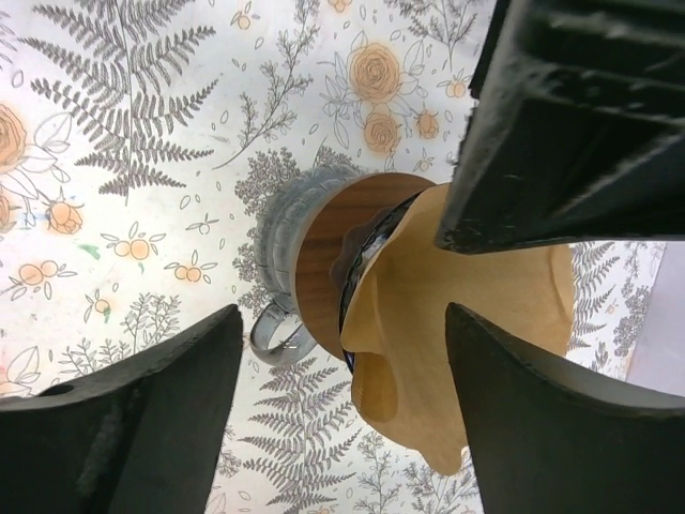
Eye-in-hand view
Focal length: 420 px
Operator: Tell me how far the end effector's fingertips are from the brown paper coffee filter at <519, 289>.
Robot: Roughly 7.8 centimeters
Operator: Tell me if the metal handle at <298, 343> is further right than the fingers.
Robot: Nope
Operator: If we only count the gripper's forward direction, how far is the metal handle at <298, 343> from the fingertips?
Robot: Roughly 3.0 centimeters
